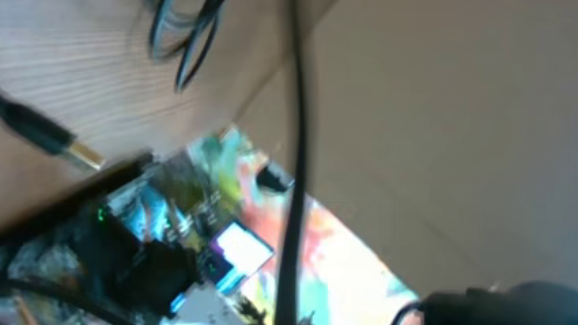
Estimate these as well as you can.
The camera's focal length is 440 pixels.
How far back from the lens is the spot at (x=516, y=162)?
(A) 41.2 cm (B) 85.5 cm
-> B
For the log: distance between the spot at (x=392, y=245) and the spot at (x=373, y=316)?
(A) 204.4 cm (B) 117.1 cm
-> A
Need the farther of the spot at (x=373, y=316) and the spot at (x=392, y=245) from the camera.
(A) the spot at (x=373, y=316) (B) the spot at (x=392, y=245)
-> A
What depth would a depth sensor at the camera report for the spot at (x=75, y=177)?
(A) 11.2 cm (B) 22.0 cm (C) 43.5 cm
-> C
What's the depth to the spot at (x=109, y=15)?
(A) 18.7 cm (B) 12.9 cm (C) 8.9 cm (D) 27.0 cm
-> D
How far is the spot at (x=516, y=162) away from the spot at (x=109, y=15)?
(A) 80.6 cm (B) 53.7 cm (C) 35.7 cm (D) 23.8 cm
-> A
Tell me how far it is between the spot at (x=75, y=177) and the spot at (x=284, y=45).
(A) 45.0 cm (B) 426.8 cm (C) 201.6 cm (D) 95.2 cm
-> A
